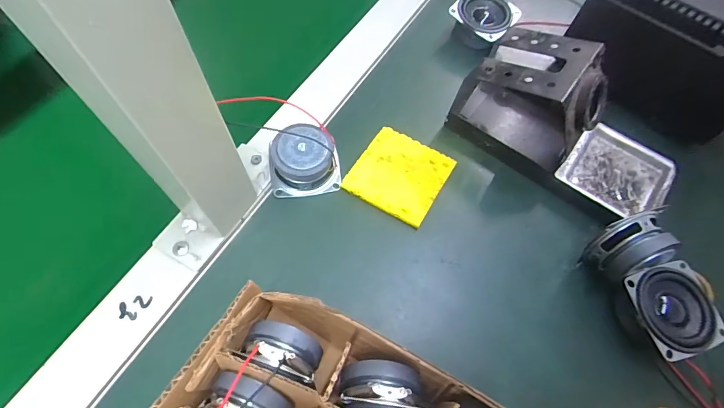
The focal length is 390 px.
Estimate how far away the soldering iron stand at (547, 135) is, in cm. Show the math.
Edges: (468, 75), (667, 195)
True span ≈ 17.0 cm
Span in the image = √((667 - 468)² + (195 - 75)²) = 232 px
Depth = focal length × true span / span in the image = 390 × 17.0 / 232 = 28.6 cm
